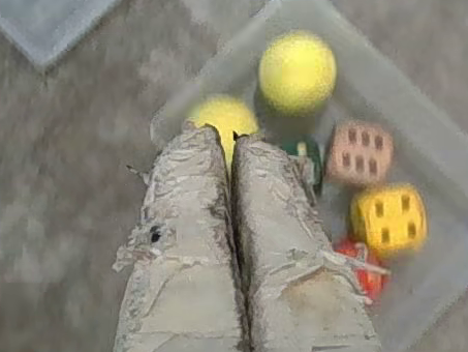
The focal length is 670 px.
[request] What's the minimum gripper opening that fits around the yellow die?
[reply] 5.8 cm or so.
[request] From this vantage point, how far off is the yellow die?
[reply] 53.2 cm, roughly.
